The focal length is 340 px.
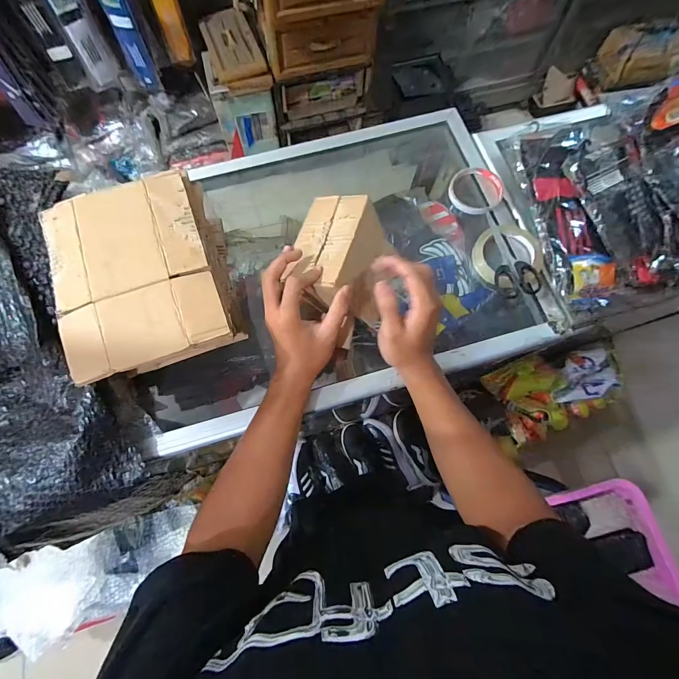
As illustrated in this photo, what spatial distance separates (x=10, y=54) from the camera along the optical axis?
1.22 m

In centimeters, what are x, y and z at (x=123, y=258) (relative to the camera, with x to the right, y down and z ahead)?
(-23.0, -8.5, 35.4)

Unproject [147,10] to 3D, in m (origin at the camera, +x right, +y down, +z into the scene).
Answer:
(-0.767, -1.303, 1.340)

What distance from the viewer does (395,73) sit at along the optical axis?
1514 millimetres

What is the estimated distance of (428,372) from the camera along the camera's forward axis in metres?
0.41

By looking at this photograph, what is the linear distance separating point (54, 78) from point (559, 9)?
2259mm

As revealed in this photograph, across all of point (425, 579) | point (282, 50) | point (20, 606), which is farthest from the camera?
point (282, 50)

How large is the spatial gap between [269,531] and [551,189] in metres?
0.60

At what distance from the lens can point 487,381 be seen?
1.24m

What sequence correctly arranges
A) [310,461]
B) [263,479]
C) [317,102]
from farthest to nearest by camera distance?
[317,102] → [310,461] → [263,479]

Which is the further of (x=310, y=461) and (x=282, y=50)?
(x=282, y=50)

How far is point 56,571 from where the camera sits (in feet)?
2.46

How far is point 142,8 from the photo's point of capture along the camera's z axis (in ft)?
4.37

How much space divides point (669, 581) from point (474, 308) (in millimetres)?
854

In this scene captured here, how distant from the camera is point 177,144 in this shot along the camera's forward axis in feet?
5.34

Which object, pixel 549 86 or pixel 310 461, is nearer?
pixel 310 461

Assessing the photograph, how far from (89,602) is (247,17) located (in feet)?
6.75

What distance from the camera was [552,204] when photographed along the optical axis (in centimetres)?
51.0

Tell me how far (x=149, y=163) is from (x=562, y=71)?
215.9 centimetres

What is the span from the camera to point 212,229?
50.0 centimetres

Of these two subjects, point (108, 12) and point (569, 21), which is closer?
point (108, 12)

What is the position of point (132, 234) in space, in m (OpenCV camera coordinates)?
(-0.224, -0.113, 0.360)

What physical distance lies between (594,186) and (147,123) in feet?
5.91
